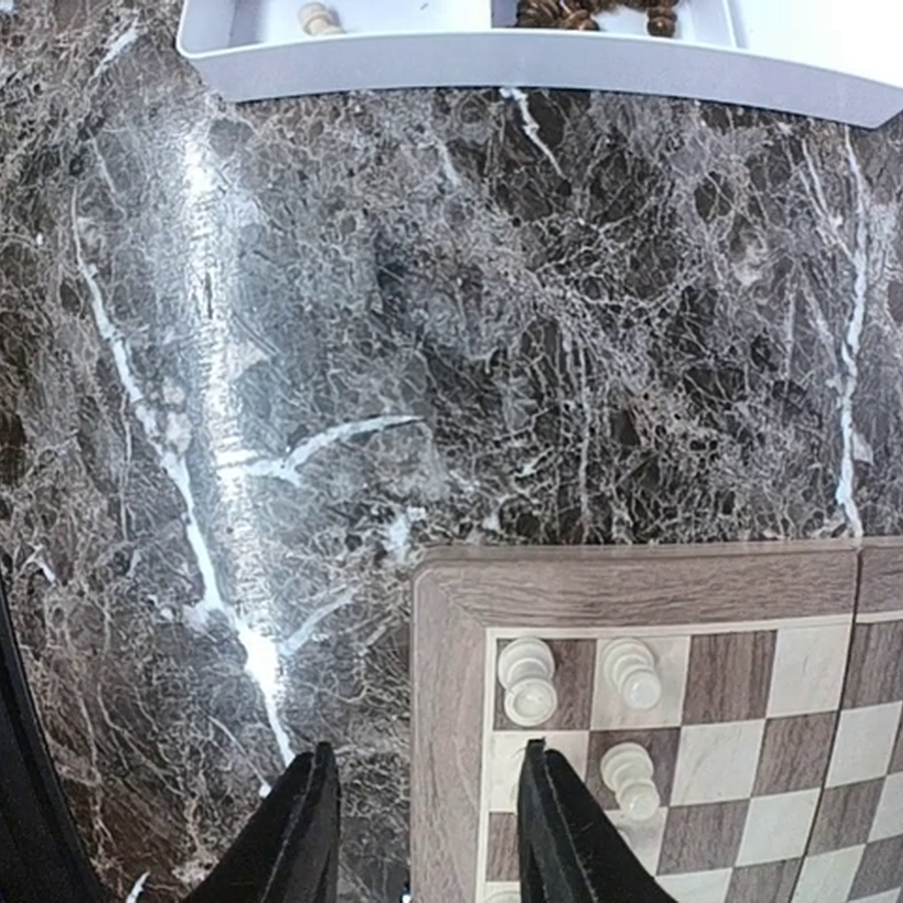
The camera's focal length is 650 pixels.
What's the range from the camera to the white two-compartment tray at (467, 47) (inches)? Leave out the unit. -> 6.9
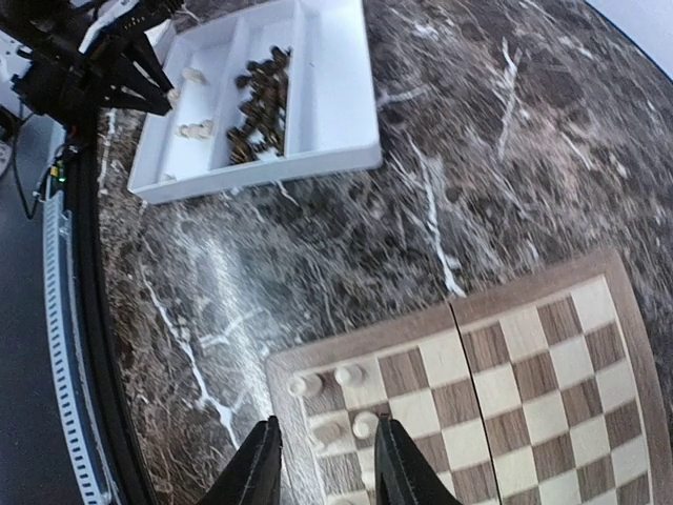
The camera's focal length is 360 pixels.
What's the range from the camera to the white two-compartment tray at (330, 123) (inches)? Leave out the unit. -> 13.4
